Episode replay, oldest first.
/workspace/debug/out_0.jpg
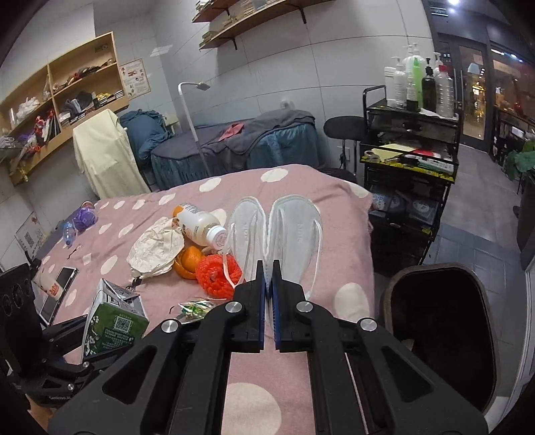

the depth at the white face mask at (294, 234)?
Around 0.142 m.

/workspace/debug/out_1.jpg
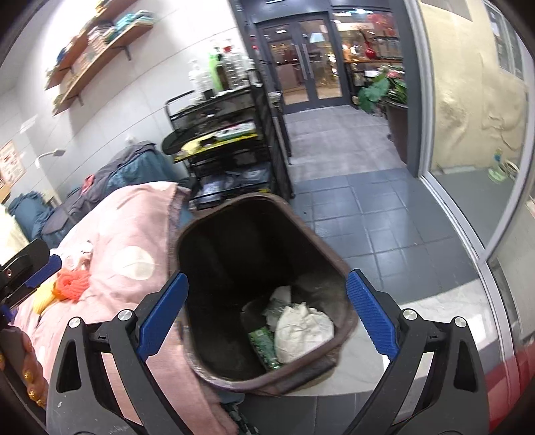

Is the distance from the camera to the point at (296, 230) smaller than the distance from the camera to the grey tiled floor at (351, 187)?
Yes.

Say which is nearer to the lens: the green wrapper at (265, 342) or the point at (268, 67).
The green wrapper at (265, 342).

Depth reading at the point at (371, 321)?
Around 0.077 m.

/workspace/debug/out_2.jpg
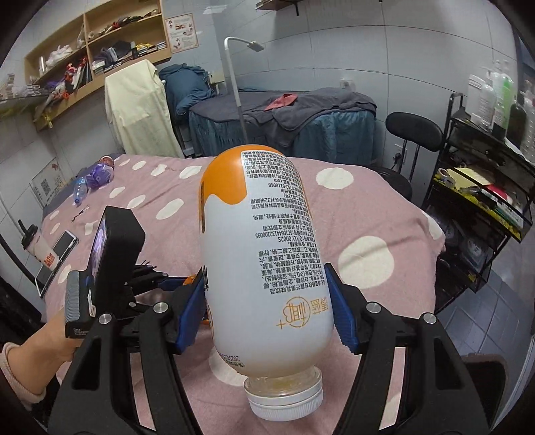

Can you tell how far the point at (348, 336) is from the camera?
Around 0.065 m.

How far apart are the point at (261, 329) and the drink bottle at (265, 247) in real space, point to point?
Around 0.032 m.

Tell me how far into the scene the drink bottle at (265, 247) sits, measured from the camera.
Around 0.079 m.

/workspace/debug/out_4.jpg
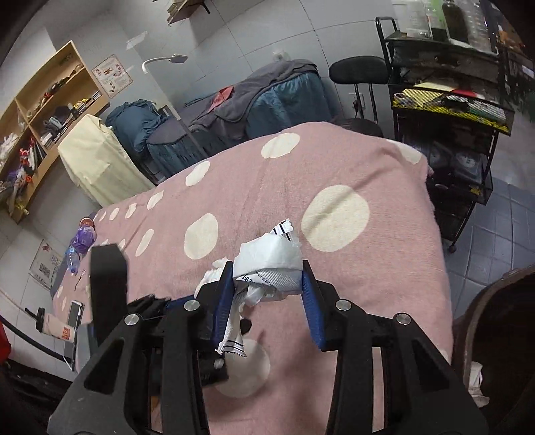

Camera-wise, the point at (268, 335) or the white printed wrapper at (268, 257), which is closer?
The white printed wrapper at (268, 257).

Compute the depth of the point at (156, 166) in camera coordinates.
Around 1.890 m.

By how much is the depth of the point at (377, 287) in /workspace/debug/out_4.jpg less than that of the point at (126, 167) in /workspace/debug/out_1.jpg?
0.768 m.

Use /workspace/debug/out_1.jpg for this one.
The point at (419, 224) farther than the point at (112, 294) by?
Around 0.753 m.

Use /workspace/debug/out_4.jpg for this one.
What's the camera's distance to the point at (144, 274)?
Around 0.305 m.

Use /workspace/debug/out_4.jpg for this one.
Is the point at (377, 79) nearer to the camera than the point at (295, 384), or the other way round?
The point at (295, 384).

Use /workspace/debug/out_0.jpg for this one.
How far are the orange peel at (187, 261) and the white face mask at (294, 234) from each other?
Around 0.249 m.

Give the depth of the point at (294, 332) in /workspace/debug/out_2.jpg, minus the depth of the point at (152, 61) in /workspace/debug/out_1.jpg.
-0.781 m.

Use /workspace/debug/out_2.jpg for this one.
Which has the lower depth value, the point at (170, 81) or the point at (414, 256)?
The point at (414, 256).

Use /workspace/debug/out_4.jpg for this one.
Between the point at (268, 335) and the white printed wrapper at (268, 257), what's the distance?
Around 0.130 m.

